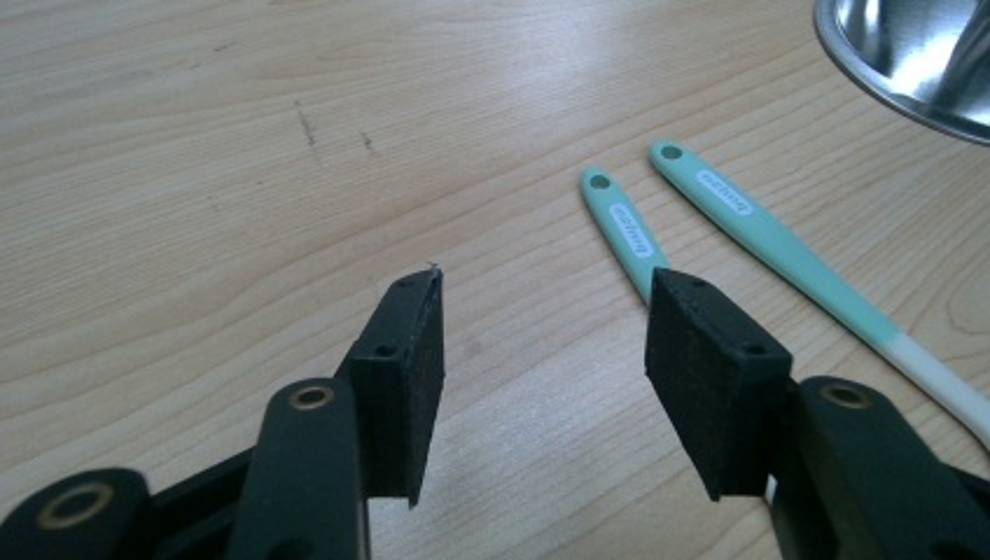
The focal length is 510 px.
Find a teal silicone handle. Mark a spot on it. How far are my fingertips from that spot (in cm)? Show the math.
Where the fingertips would meet: at (538, 313), depth ≈ 11.4 cm
Teal silicone handle: at (624, 227), depth ≈ 17.8 cm
Forward = object depth - fingertip depth = 17.8 - 11.4 = 6.4 cm
Right of the fingertips ≈ 3.6 cm
Down from the fingertips ≈ -2.6 cm
Straight-line distance = √(forward² + right² + down²) = √(6.4² + 3.6² + (-2.6)²) = 7.8 cm
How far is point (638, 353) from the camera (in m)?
0.161
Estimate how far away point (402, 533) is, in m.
0.135
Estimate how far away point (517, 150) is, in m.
0.207
